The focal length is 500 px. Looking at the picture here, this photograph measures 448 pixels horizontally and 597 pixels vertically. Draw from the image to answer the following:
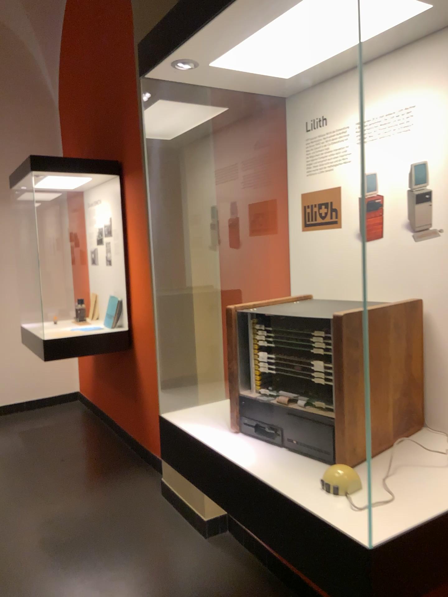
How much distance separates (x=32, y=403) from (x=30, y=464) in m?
1.40

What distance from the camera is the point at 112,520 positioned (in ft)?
8.85

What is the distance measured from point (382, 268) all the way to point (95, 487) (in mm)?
2385

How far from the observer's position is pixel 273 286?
201cm

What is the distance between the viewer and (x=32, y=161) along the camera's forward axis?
3.50 m

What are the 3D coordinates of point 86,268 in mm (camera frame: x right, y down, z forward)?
(-1168, -203, 4277)

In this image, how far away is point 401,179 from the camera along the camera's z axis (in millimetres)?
1438

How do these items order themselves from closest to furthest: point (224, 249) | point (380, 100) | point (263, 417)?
point (380, 100)
point (263, 417)
point (224, 249)

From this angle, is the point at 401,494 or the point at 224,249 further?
the point at 224,249

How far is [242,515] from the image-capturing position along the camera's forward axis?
122cm

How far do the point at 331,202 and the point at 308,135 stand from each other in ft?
0.91

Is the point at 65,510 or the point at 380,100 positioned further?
the point at 65,510

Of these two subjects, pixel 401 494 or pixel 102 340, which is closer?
pixel 401 494

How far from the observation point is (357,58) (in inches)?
54.7

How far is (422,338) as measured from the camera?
1426 mm

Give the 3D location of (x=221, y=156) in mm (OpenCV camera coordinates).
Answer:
(-6, -636, 2342)

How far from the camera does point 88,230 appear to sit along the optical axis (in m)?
4.15

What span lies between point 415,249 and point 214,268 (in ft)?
3.83

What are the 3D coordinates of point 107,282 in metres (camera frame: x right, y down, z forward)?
(-0.91, -0.08, 3.93)

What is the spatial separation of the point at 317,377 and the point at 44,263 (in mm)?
3899

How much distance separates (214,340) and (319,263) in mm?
836

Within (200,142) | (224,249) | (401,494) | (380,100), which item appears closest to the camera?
(380,100)

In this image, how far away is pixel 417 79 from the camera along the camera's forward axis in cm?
86
